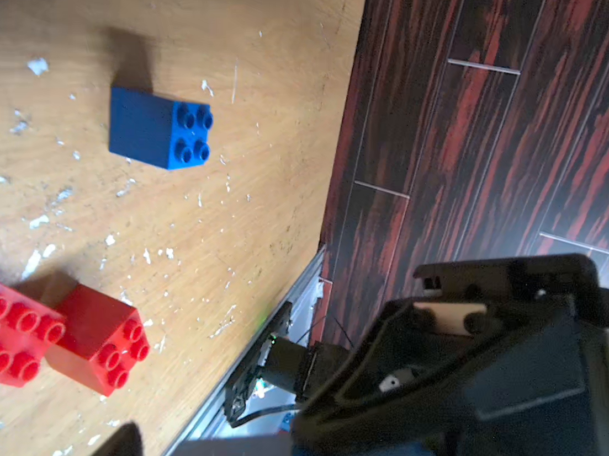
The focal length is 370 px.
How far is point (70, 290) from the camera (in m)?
0.200
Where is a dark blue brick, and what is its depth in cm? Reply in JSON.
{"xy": [160, 129], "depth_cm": 18.4}
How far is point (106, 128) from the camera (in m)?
0.193
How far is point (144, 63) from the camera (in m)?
0.206
